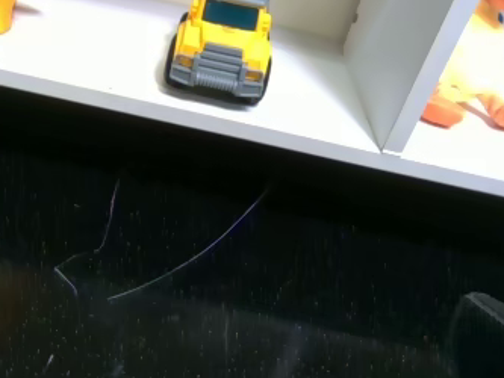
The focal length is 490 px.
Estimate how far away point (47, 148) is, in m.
0.388
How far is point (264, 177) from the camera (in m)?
0.408
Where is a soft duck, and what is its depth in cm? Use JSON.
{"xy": [471, 76], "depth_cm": 33.7}
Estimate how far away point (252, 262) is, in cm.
32.6
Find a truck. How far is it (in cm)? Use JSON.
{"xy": [218, 56], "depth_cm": 26.9}
